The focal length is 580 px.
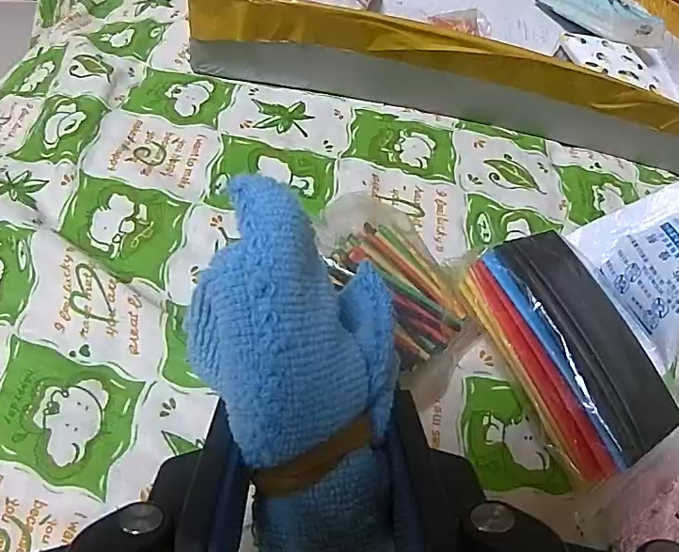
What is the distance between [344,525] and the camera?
97mm

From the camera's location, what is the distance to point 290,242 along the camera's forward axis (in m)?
0.098

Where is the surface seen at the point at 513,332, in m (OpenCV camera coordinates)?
(0.052, 0.017, 0.168)

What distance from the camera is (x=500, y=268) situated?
0.173 metres

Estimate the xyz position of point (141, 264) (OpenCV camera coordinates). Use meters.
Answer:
(-0.064, -0.003, 0.181)

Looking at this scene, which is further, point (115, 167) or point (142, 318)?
point (115, 167)

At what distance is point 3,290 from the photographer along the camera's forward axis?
0.168 m

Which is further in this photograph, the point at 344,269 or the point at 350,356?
the point at 344,269

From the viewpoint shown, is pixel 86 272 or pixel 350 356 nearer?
pixel 350 356

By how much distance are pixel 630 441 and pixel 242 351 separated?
120 millimetres

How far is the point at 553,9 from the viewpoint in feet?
1.071

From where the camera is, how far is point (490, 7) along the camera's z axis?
1.076 feet

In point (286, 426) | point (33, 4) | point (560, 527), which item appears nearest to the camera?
point (286, 426)

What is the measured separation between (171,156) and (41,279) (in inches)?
2.78

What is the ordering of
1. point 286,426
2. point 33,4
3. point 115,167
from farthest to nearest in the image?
point 33,4 → point 115,167 → point 286,426

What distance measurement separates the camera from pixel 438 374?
0.176m

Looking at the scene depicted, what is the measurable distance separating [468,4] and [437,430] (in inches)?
10.73

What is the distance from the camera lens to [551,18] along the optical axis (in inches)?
13.16

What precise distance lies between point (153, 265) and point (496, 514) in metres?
0.138

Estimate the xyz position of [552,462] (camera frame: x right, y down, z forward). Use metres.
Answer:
(0.066, 0.057, 0.163)

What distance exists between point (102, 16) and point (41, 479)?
0.255 m

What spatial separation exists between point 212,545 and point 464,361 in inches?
4.78

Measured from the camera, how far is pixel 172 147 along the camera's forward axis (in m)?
0.213
